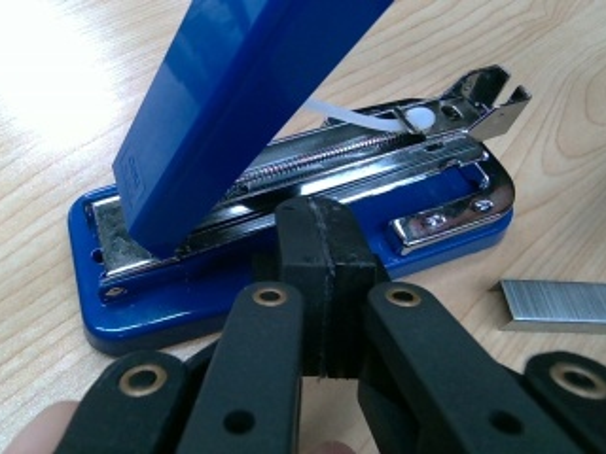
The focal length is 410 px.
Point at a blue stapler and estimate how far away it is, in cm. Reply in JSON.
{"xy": [169, 229], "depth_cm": 9.0}
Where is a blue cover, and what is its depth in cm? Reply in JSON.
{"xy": [256, 50], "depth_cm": 6.2}
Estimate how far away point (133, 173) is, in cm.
8.6
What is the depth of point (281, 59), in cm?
6.3
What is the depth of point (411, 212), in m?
0.121
